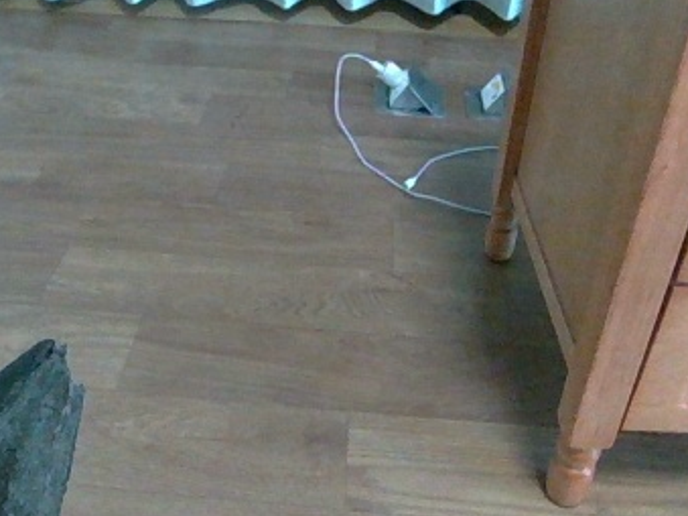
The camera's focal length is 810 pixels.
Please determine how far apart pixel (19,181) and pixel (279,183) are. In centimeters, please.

37.3 cm

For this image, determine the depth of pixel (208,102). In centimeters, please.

137.5 cm

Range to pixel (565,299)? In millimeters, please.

729 mm

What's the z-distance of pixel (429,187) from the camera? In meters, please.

1.173 m

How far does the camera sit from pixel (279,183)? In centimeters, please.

116.8 cm

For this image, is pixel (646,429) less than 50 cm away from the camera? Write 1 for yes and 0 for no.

0

